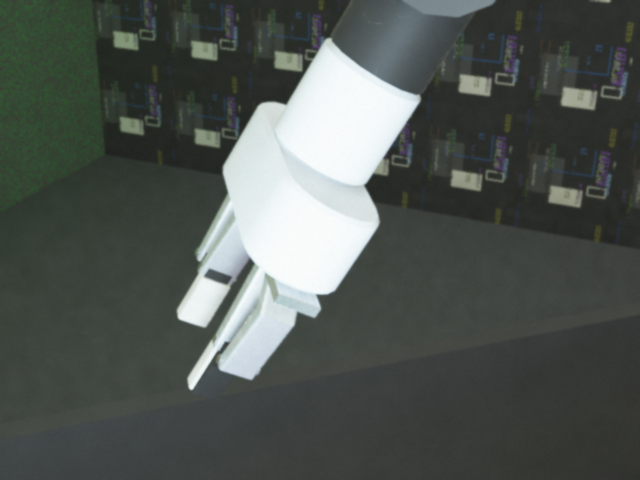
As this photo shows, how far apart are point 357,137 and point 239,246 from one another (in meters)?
0.110

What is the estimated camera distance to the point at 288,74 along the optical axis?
3582 mm

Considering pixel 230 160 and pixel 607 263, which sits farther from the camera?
pixel 607 263

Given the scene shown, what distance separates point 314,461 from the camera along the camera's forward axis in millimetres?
812

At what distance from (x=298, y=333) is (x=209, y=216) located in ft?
2.918

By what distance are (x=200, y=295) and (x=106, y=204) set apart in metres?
3.168

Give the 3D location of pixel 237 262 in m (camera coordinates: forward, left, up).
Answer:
(0.508, 0.044, -0.012)

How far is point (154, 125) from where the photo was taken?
391.1 centimetres

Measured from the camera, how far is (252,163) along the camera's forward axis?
453 mm

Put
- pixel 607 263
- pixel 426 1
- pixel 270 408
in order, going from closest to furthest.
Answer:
1. pixel 426 1
2. pixel 270 408
3. pixel 607 263

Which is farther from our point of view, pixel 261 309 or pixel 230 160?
pixel 230 160

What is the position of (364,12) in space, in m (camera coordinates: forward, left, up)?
(0.409, -0.019, 0.098)

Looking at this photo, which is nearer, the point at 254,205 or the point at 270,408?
the point at 254,205

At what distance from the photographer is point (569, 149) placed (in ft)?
10.749

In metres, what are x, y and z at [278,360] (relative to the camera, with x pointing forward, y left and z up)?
(2.635, 0.115, -0.333)

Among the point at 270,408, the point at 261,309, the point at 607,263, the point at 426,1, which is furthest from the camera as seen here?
the point at 607,263

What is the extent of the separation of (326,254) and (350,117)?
0.200 ft

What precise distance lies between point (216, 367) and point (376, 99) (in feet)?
0.494

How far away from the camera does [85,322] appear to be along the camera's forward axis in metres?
2.802

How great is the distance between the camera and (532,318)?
2870 mm

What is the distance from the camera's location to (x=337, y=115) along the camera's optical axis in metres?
0.419

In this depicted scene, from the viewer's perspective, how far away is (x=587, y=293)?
301.9 cm

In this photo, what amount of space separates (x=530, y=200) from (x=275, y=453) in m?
2.746
